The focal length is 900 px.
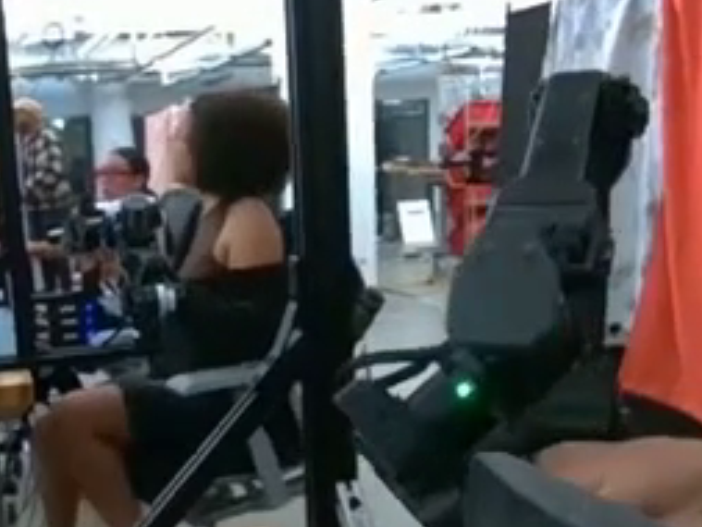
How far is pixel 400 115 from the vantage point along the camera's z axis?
515.6 centimetres

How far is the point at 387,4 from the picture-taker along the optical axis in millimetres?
5006

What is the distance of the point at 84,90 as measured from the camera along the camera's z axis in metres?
5.04

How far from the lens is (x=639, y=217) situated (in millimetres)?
3266

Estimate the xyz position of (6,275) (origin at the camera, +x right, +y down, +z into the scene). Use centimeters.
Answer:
(-78.9, 2.4, 197.3)

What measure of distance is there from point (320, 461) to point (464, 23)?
4674 mm

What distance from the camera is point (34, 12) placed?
481.6cm

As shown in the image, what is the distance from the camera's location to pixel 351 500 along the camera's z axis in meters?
0.73

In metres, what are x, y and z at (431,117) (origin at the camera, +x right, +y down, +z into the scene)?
(0.405, -0.790, 5.221)

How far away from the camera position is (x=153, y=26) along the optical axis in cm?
504.5

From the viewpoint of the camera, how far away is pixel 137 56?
5.03 meters

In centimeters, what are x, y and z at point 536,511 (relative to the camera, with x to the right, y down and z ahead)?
(1.8, 2.5, 9.3)

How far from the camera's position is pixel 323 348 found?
0.72 meters
